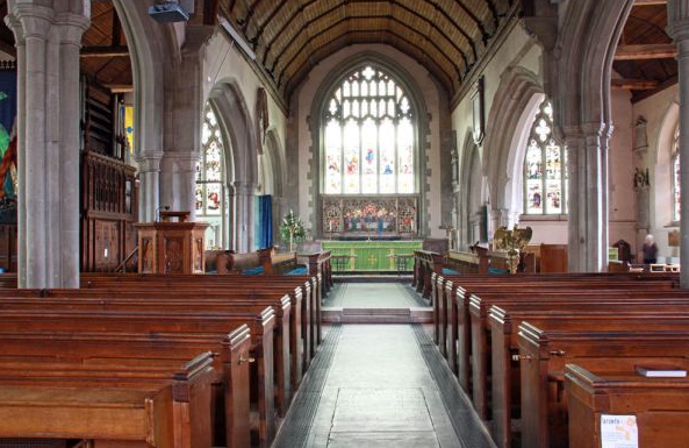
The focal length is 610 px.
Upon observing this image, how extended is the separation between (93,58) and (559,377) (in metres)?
12.0

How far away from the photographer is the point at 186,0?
716 centimetres

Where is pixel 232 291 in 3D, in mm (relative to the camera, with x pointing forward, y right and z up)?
(4042, -736, -445)

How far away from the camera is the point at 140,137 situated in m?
8.70

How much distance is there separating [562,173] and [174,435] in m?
14.8

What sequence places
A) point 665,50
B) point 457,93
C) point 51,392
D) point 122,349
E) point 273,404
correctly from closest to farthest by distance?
point 51,392, point 122,349, point 273,404, point 665,50, point 457,93

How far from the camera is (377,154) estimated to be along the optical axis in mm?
18110

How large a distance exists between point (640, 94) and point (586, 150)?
23.1ft

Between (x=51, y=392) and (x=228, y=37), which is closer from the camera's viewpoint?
(x=51, y=392)

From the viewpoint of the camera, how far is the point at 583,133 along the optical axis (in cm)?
821

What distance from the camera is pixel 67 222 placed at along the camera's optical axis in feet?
17.1

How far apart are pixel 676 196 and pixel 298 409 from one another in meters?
12.2

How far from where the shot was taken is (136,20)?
8.22 metres

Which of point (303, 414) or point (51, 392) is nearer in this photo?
point (51, 392)

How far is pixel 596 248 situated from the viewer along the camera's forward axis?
8.14 meters

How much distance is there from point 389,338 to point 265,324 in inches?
141

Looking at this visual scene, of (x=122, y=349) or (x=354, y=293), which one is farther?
(x=354, y=293)

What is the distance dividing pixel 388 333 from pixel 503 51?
22.8 ft

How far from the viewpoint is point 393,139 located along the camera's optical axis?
18.2 metres

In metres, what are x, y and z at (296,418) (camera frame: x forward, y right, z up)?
(3.50, -0.27, -1.11)

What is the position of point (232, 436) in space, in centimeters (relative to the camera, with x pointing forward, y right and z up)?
(233, -42, -81)

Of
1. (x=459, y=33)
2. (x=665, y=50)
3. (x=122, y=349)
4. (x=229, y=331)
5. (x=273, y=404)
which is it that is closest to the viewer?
(x=122, y=349)

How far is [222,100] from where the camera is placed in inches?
474
